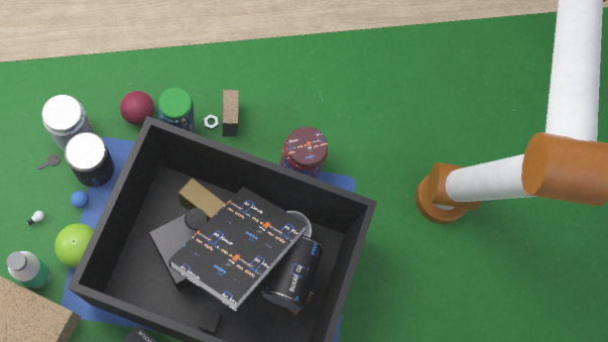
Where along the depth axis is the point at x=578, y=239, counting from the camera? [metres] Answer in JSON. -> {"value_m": 1.41}
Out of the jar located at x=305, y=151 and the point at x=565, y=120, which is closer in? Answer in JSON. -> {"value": "point at x=565, y=120"}
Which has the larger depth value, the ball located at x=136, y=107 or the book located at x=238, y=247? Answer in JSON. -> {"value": "ball"}
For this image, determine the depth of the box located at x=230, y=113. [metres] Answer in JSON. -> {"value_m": 1.32}
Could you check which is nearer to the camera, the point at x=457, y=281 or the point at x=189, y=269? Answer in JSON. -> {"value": "point at x=189, y=269"}
